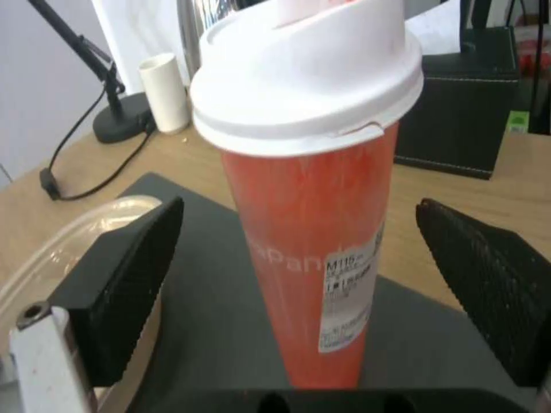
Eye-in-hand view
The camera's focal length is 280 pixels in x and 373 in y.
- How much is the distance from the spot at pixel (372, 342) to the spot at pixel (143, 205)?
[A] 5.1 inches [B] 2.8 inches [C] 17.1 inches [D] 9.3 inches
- D
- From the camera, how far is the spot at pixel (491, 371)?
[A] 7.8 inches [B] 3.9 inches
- A
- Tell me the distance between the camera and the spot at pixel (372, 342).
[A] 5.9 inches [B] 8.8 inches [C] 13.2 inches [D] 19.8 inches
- B
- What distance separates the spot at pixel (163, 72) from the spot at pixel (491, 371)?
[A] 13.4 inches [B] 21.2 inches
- B
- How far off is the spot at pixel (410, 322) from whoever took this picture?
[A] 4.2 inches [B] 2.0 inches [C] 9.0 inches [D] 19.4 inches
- C
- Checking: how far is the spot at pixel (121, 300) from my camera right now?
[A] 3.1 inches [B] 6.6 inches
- A
